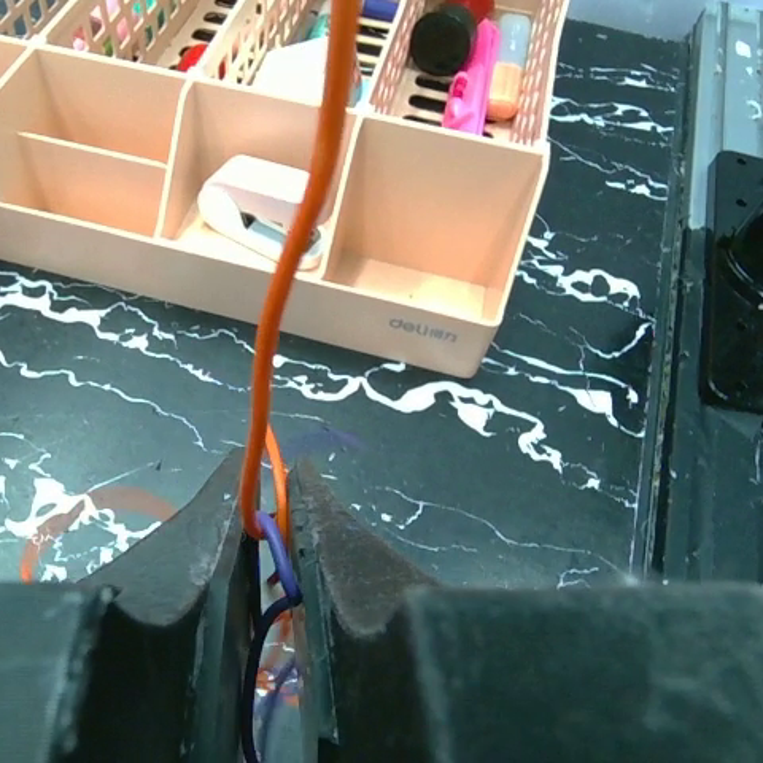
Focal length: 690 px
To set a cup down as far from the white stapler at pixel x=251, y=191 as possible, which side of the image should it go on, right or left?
Right
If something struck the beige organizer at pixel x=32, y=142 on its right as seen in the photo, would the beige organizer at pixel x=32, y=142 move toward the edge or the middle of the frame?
The edge
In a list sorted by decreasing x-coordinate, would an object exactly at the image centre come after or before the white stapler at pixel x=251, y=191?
Before
